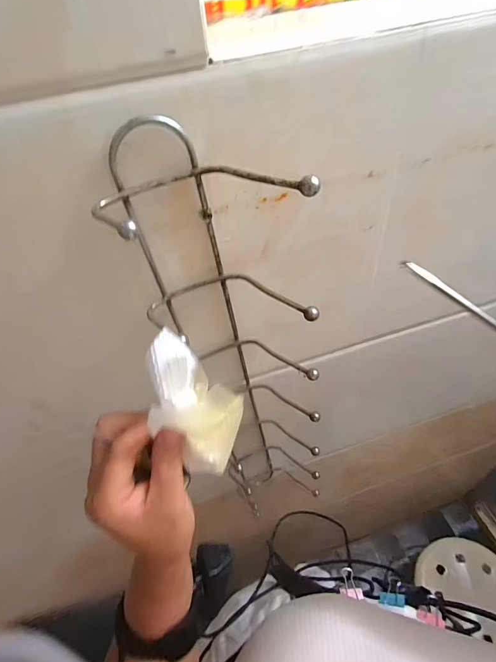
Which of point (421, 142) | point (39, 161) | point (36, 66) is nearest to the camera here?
point (36, 66)

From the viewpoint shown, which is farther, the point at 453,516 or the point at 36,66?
the point at 453,516

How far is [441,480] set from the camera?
133.7 centimetres

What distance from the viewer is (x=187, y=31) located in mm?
186

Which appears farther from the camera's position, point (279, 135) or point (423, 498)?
point (423, 498)

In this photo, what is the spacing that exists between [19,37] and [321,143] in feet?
0.58

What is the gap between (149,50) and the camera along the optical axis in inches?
7.36

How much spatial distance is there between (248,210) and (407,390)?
0.80m

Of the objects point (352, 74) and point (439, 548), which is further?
point (439, 548)

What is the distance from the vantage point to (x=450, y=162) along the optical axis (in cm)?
29.0

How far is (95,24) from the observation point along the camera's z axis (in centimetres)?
17.3

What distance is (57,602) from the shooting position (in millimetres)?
942

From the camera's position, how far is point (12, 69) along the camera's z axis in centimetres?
17.6

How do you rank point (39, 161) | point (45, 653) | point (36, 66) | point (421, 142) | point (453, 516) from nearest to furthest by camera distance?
point (36, 66) < point (39, 161) < point (421, 142) < point (45, 653) < point (453, 516)

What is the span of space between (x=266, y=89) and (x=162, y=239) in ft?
0.38

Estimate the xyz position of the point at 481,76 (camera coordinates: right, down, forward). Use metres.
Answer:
(0.162, -0.176, 0.250)

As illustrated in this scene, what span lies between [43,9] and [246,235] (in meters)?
0.17

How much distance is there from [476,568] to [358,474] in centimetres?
50.0

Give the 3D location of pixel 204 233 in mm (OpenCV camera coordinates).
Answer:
(-33, -72, 266)

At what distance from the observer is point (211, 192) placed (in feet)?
0.81

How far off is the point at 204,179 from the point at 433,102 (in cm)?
17.2

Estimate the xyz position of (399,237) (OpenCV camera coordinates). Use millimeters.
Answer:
(139, -85, 330)

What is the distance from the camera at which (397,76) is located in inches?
9.27
